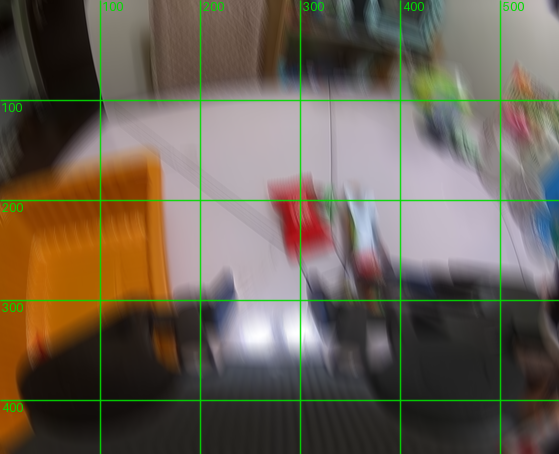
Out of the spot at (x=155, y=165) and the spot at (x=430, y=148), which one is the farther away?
spot at (x=430, y=148)

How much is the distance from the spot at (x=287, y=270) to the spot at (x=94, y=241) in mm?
212

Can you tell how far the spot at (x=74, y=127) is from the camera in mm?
1468

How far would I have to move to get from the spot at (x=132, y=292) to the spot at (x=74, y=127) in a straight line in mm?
2024

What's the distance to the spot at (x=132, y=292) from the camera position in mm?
214

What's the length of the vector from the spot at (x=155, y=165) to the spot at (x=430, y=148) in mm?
480

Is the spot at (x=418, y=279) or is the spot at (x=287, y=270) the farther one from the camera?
spot at (x=287, y=270)

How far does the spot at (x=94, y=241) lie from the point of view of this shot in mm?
237

